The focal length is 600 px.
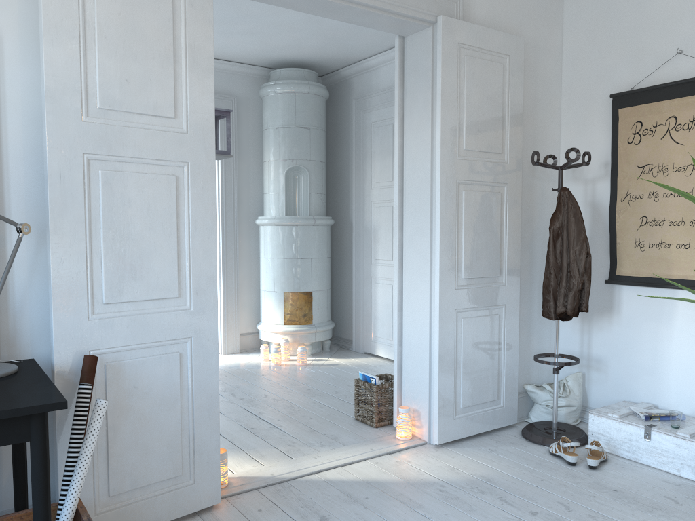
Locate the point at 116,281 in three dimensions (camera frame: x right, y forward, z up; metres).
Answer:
(-0.87, 2.27, -0.04)

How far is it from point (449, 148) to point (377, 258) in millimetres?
2491

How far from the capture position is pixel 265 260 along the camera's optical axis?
579 centimetres

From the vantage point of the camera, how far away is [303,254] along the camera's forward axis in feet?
18.6

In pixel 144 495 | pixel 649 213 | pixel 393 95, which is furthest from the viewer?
pixel 393 95

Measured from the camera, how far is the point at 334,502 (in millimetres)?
2684

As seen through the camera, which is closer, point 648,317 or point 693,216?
point 693,216

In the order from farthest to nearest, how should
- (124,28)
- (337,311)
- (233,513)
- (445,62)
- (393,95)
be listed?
(337,311)
(393,95)
(445,62)
(233,513)
(124,28)

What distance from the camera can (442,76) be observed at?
321cm

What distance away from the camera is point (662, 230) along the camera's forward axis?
337cm

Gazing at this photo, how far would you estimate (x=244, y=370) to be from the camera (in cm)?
521

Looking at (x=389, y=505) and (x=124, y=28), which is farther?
(x=389, y=505)

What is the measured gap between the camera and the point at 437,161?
3.25 metres

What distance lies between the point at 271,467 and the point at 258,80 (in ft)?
13.6

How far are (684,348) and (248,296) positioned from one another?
3.95 metres

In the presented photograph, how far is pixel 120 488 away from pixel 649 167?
315 cm

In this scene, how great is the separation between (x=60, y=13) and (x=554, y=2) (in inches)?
118

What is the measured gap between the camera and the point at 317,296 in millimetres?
5765

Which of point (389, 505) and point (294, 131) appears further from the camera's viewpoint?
point (294, 131)

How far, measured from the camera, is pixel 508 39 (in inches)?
137

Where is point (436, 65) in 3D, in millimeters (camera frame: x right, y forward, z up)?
(481, 3268, 1120)

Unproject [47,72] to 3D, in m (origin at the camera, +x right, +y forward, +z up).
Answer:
(-1.03, 2.06, 0.68)

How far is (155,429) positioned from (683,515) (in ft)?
7.33
